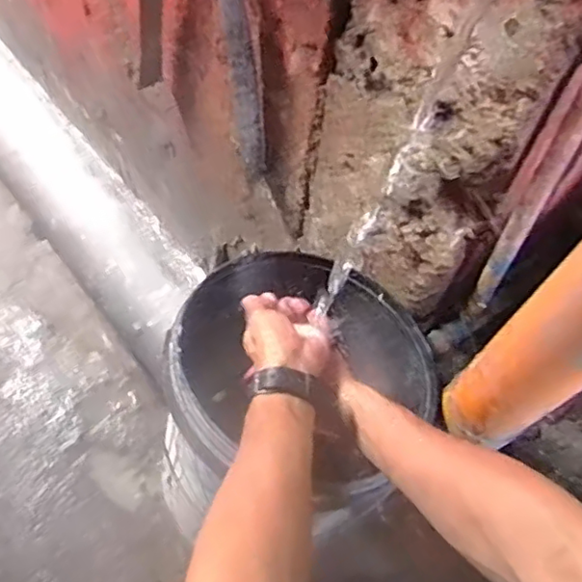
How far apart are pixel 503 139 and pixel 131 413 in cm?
66.2

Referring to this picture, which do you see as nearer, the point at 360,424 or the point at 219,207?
the point at 360,424

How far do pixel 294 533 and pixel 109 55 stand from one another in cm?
103.0

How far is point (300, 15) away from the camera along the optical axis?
0.650m

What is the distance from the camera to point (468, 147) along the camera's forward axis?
21.81 inches

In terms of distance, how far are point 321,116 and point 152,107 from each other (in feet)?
1.754

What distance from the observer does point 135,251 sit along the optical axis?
1.461 m

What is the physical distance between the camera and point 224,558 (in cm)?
39.4

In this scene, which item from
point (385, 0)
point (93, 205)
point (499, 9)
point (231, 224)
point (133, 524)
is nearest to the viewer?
point (499, 9)

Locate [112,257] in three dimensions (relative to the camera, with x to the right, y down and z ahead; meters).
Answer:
(-0.429, -0.080, 1.453)

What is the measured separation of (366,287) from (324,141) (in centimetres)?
18.8

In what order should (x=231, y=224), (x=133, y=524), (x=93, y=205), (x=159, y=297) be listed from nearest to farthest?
(x=133, y=524) < (x=231, y=224) < (x=159, y=297) < (x=93, y=205)

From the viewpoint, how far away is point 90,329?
3.281ft

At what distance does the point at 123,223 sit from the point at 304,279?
880 millimetres

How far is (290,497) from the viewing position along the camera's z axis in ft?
1.465

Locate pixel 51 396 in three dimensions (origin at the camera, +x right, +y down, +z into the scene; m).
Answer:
(-0.367, 0.162, 0.927)

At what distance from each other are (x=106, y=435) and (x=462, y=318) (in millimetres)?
539

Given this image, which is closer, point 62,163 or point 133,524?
point 133,524

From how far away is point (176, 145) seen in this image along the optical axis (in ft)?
3.811

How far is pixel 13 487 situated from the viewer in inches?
33.40

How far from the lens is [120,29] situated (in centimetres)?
104.2

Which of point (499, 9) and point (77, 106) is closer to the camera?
point (499, 9)

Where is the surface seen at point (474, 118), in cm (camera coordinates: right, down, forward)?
(15.9, -15.0, 52.9)
